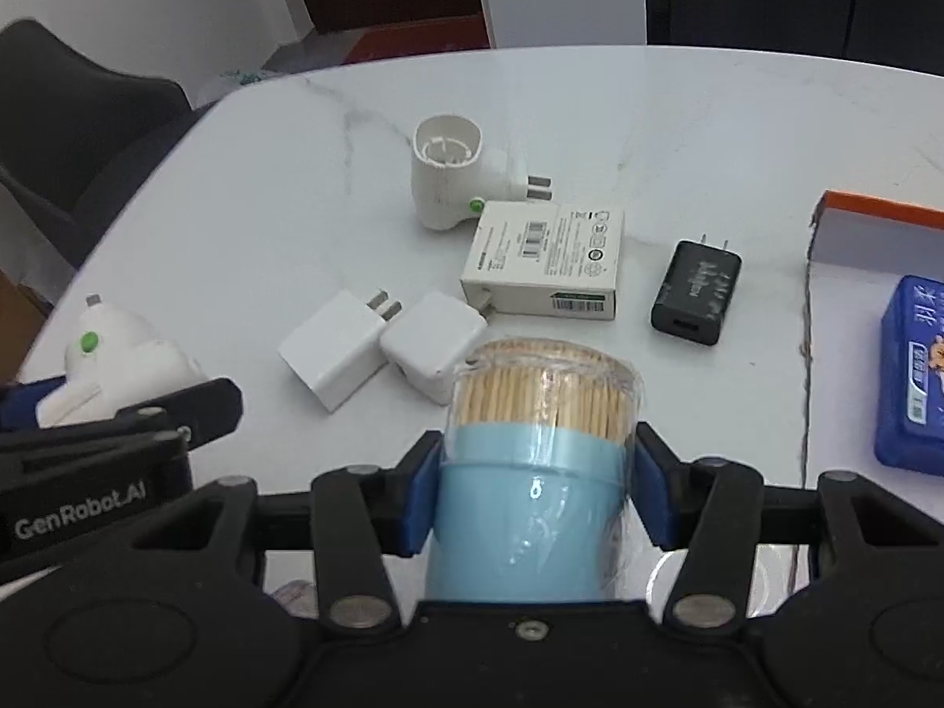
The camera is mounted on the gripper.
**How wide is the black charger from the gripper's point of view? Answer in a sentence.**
The estimated width of the black charger is 33 mm.

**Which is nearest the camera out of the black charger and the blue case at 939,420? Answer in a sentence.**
Weighing the black charger against the blue case at 939,420 for camera distance, the nearer is the blue case.

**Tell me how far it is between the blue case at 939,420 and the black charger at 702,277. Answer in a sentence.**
Going straight from the blue case at 939,420 to the black charger at 702,277 covers 131 mm.

